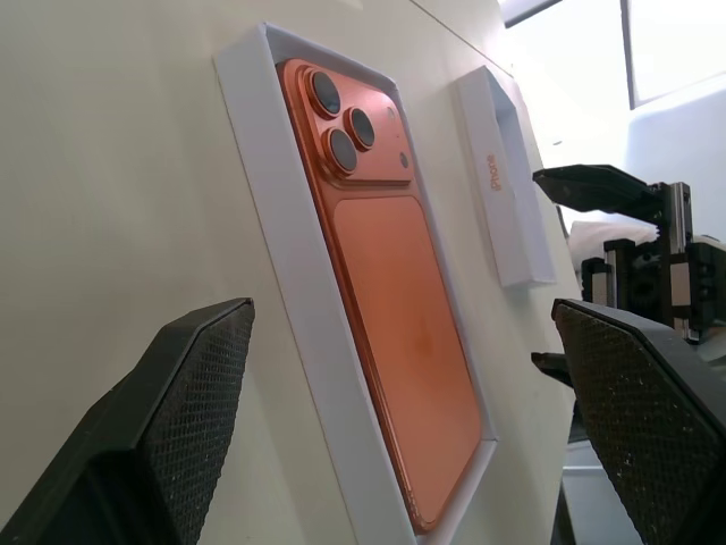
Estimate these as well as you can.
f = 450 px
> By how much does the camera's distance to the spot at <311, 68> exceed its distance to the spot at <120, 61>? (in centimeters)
4.0
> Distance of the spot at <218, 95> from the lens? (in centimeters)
14.6
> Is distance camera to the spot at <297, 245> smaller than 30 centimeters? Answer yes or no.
yes
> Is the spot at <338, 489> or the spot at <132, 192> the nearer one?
spot at <132, 192>
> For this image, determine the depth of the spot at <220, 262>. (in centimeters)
13.0
